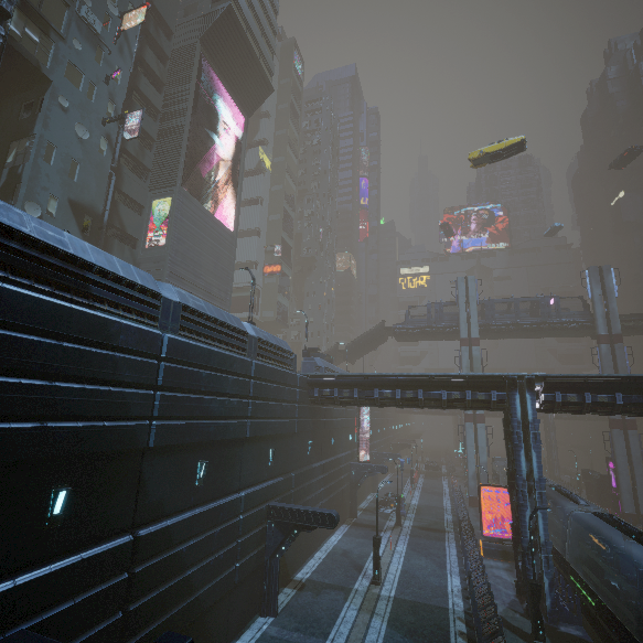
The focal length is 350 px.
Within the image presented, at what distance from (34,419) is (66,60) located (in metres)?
25.1

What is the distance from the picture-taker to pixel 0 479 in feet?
23.2

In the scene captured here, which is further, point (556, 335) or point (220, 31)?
point (556, 335)

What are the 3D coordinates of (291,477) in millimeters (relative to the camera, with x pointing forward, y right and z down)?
(20677, -1805, 9248)

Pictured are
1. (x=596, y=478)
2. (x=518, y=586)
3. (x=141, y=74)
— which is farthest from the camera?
(x=596, y=478)

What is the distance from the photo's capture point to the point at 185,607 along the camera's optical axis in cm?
1169

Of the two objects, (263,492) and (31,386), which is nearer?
(31,386)

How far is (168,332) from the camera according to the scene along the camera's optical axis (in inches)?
480

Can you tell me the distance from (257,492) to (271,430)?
305 cm

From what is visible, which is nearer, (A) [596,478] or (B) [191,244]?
(B) [191,244]

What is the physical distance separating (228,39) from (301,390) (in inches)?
1352

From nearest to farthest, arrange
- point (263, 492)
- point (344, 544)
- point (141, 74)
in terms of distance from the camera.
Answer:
point (263, 492), point (344, 544), point (141, 74)

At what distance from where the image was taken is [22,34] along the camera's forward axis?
773 inches

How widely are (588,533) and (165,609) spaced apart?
2038 centimetres

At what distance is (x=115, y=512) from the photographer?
9556mm

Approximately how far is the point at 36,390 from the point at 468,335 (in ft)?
145

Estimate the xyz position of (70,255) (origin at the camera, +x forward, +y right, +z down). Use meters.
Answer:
(8.98, -6.50, -1.70)

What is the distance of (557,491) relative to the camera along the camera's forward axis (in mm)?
24184

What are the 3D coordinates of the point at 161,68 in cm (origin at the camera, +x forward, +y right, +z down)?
(3213, -1453, -2280)

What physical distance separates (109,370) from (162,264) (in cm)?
1989

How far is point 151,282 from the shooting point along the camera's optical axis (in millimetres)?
12016

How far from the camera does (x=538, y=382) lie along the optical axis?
2323cm

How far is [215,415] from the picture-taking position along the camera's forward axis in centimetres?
1386
